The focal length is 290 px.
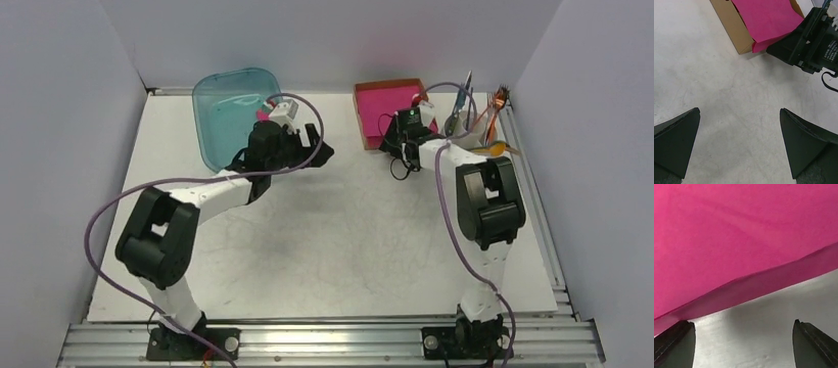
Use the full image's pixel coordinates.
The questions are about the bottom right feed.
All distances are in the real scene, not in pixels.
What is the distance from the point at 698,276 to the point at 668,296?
1.6cm

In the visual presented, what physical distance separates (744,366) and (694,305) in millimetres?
76

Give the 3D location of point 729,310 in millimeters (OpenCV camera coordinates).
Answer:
(-10, 21, 177)

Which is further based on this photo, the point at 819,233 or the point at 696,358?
the point at 696,358

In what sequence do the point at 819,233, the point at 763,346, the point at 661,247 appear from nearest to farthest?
the point at 819,233 → the point at 661,247 → the point at 763,346

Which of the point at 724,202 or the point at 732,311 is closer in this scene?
the point at 724,202

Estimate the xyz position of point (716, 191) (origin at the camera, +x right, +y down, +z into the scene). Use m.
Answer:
(-0.012, -0.035, 0.121)

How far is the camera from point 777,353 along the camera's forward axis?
171 mm

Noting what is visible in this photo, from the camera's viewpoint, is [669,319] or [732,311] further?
[732,311]

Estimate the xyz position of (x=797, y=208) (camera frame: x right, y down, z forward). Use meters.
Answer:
(0.019, -0.025, 0.107)

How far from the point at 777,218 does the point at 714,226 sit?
0.084 feet

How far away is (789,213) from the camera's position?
10.8cm

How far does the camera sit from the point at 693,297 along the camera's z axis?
11.4 cm

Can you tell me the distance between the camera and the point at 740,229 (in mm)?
112

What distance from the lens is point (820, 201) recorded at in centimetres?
10.4

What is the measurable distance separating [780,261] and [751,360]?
0.093 meters

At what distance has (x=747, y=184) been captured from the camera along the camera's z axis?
0.117m

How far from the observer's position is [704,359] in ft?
0.602

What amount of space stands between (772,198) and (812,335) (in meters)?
0.057

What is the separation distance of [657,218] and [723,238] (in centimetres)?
3.7

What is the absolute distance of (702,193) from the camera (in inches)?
4.85

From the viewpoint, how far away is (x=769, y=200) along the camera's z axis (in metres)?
0.112

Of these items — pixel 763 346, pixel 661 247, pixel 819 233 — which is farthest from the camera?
pixel 763 346
